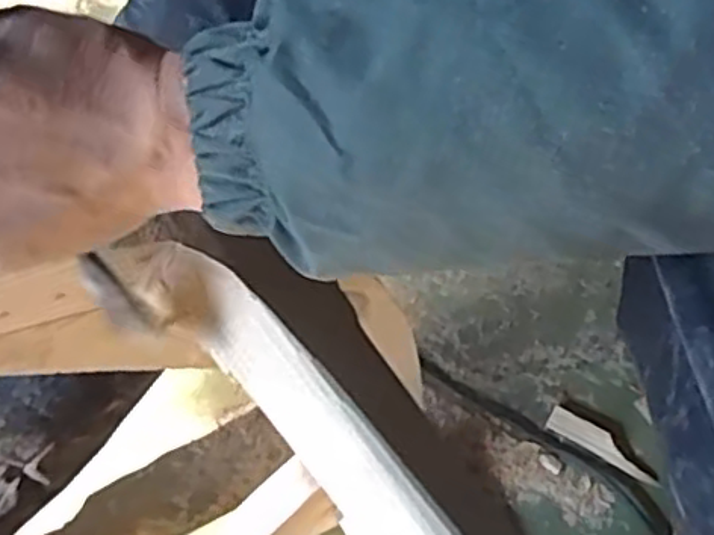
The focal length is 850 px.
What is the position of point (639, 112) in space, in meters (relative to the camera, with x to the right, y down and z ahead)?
(0.073, -0.040, 0.218)

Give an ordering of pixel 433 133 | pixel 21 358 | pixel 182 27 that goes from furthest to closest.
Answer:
pixel 182 27 > pixel 21 358 > pixel 433 133

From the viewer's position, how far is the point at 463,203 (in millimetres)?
241

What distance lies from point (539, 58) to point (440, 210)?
0.050 metres

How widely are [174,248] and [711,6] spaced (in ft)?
0.823

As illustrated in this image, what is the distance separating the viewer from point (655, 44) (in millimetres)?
213

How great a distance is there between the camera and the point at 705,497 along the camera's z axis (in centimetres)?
28.4

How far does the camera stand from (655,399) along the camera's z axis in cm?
32.3

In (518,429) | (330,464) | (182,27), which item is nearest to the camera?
(330,464)

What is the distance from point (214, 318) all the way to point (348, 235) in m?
0.147

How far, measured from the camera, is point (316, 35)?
0.244 m

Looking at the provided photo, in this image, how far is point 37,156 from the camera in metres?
0.282

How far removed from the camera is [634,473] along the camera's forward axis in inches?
30.79

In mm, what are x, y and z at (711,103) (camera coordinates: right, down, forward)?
(90, -42, 213)

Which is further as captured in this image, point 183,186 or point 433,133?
point 183,186

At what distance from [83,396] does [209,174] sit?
13.73 inches

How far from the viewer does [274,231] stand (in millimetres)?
282

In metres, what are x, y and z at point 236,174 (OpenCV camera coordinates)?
(-0.039, -0.031, 0.278)

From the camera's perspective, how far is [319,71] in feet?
0.797

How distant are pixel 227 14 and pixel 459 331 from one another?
511mm

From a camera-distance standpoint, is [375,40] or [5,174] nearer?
[375,40]

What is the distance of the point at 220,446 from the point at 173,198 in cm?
54.6

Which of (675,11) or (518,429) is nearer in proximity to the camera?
(675,11)
